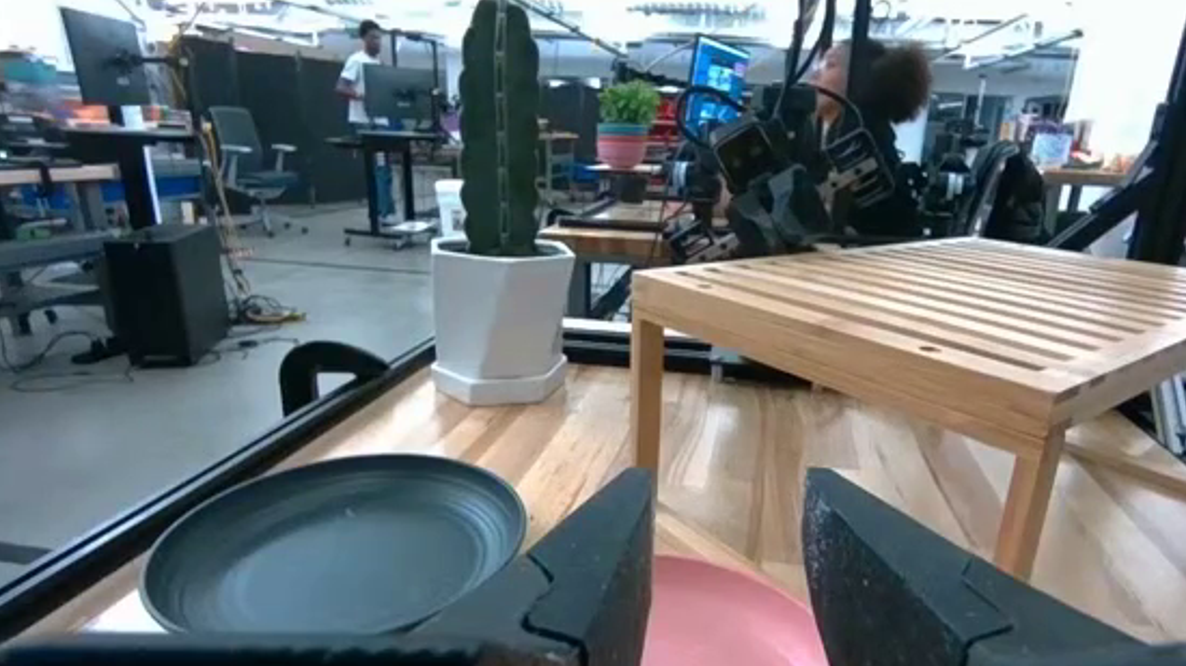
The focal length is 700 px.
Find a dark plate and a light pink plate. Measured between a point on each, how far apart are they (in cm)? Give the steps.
Dark plate: at (333, 548), depth ≈ 42.8 cm
Light pink plate: at (721, 664), depth ≈ 35.0 cm
Difference across the image ≈ 23.7 cm
Depth difference = 42.8 − 35.0 = 7.8 cm
Total distance = √(difference across the image² + depth difference²) = √(23.7² + 7.8²) = 25.0 cm
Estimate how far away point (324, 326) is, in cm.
371.3
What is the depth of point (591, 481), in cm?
53.3
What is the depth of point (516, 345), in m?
0.655
